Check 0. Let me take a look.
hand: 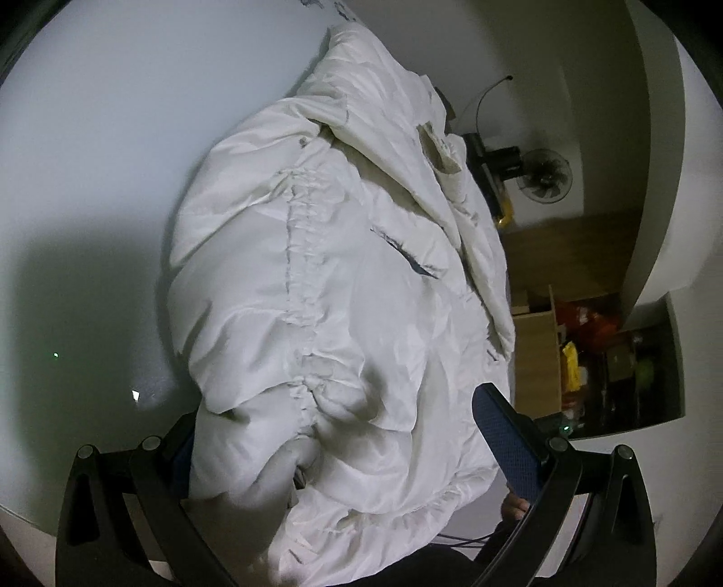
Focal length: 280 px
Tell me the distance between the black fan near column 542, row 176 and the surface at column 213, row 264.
221.5 cm
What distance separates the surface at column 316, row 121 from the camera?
14.9 cm
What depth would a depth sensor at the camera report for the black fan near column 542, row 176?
152.4 cm
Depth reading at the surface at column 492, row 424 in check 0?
8.8 cm
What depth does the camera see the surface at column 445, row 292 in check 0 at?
27.2 cm
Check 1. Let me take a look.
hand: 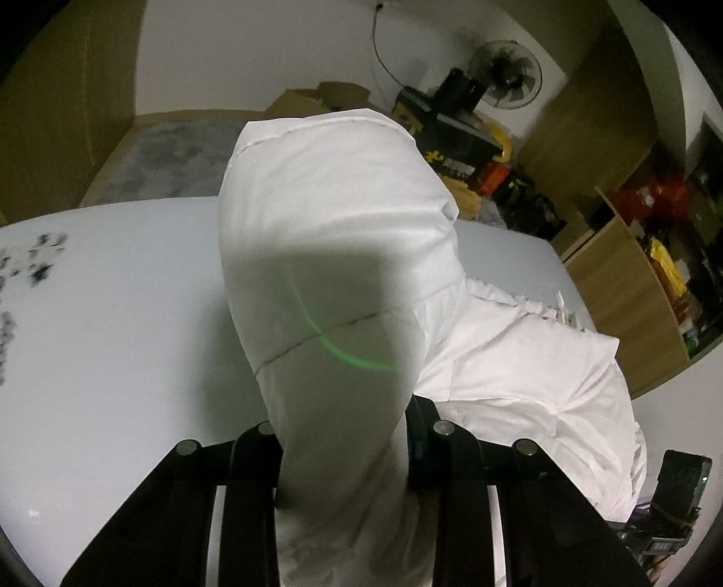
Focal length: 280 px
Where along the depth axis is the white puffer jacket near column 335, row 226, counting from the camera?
10.0 cm
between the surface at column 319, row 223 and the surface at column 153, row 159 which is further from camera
The surface at column 153, row 159
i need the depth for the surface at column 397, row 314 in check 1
9.7 cm
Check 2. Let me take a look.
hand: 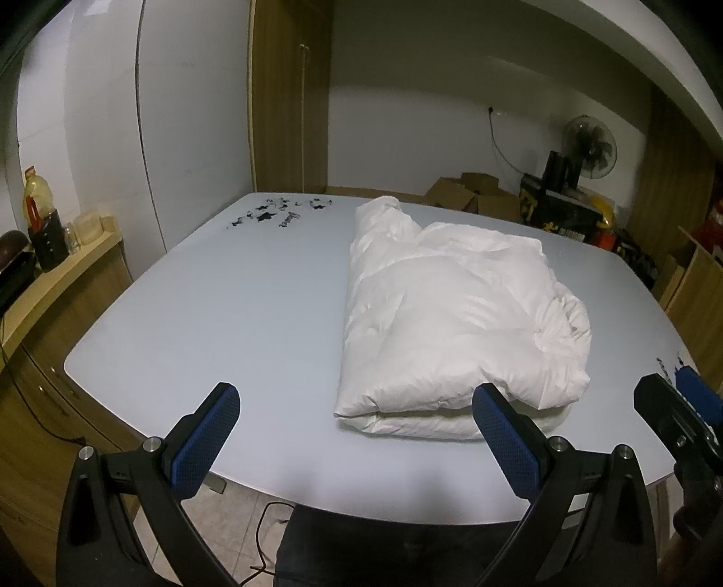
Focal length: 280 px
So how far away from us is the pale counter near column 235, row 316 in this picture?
39.0 cm
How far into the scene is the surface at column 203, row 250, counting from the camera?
55.8 cm
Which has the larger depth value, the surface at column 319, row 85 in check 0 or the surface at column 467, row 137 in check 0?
The surface at column 467, row 137 in check 0
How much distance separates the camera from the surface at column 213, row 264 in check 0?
9.5 cm
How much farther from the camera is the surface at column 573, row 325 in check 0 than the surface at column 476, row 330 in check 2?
143.4 cm
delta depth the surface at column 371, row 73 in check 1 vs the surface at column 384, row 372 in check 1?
104.8 cm
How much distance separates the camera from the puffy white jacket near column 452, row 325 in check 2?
23.2 cm
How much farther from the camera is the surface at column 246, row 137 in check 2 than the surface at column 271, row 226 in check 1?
70.9 cm
